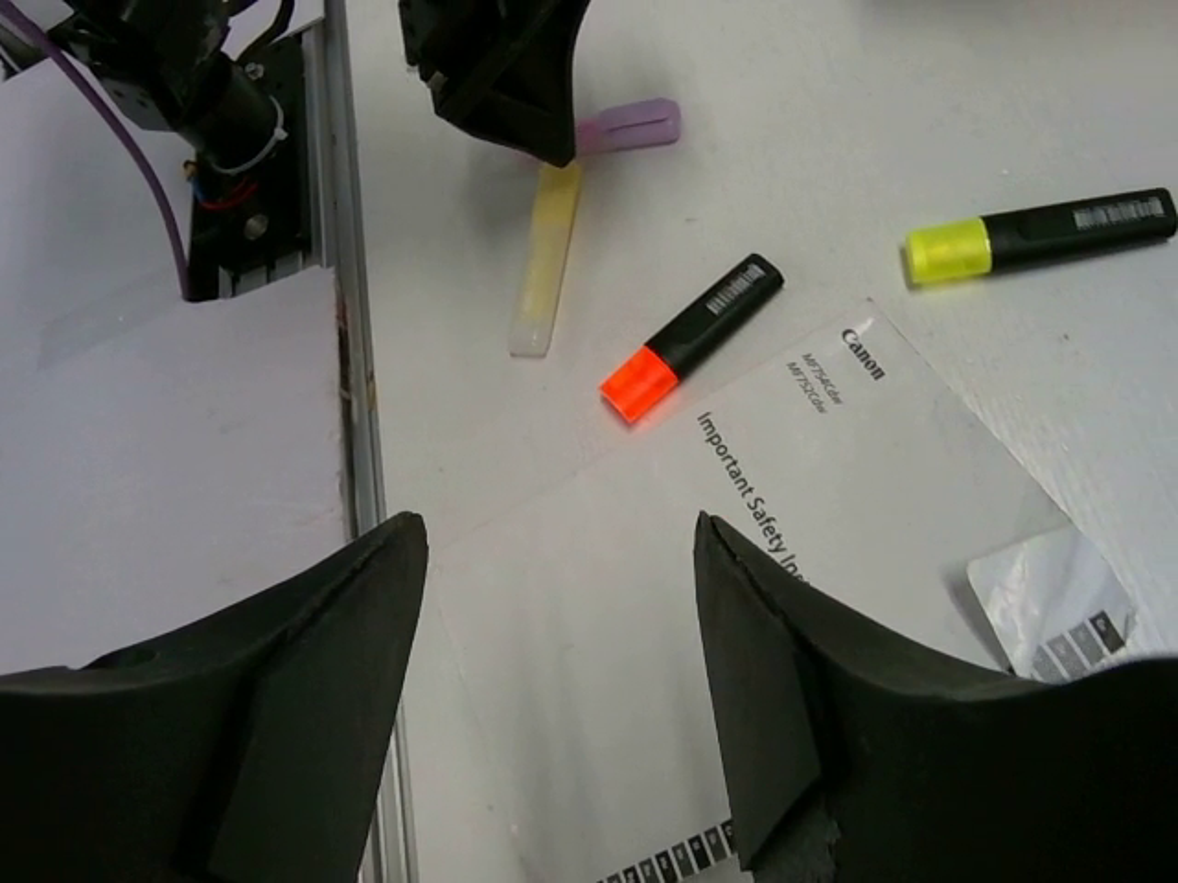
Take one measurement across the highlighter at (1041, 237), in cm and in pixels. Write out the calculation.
Real size ≈ 2.5 cm
Endpoints: (1036, 208), (1046, 263)
Size in pixels = sqrt((1046 - 1036)^2 + (263 - 208)^2) = 56 px
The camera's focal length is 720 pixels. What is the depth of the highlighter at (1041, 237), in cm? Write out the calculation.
Distance = focal length * real size / size in pixels = 720 * 2.5 / 56 = 32.1 cm
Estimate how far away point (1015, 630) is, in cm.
23.7
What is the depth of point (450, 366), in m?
0.415
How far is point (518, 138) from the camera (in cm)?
36.0
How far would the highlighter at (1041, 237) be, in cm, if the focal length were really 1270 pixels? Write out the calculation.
Distance = focal length * real size / size in pixels = 1270 * 2.5 / 56 = 56.7 cm
